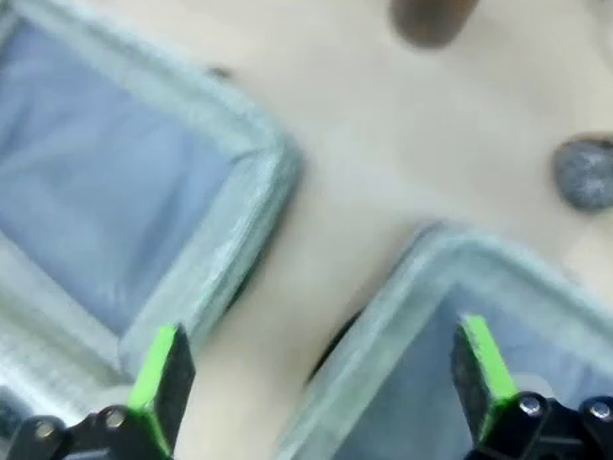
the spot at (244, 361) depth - 33 centimeters
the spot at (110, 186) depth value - 33 centimeters
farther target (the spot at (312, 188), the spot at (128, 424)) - The spot at (312, 188)
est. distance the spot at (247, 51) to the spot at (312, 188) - 11 centimeters
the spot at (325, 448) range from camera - 32 centimeters
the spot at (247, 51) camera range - 33 centimeters
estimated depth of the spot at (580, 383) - 31 centimeters
